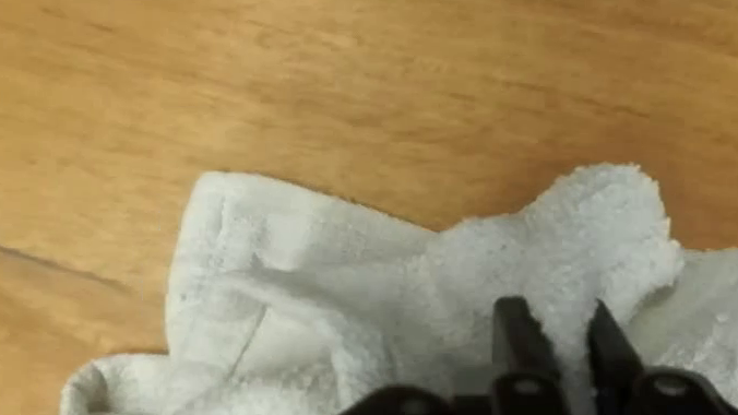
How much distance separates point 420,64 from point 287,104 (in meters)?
0.044

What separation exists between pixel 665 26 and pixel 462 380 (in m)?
0.142

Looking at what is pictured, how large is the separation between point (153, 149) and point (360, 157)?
0.067 metres

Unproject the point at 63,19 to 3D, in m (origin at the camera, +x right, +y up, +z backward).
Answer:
(-0.098, 0.061, -0.267)

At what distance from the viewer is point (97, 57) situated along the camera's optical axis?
0.870ft

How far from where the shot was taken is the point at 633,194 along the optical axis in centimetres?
17.0

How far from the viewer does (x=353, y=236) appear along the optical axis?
24.8 cm

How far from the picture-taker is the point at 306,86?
257mm

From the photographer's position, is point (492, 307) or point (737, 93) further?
point (737, 93)

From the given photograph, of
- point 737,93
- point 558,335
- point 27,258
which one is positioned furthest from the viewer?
point 27,258

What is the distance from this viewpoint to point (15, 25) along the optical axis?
0.269 metres

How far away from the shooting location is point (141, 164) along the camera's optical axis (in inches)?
10.30

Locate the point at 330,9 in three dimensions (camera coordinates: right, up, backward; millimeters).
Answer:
(-12, 62, -257)

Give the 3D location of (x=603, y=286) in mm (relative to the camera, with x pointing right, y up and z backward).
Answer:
(50, -17, -166)

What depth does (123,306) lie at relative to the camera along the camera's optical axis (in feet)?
0.852

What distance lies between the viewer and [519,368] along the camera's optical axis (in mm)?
134

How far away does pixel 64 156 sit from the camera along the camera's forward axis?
0.265 m

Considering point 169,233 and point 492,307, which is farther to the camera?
point 169,233

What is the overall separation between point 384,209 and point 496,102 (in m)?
0.048

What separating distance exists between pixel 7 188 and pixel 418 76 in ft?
0.452

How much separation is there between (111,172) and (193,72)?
0.041 meters

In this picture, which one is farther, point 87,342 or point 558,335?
point 87,342

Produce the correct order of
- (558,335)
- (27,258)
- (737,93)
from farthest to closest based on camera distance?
(27,258), (737,93), (558,335)
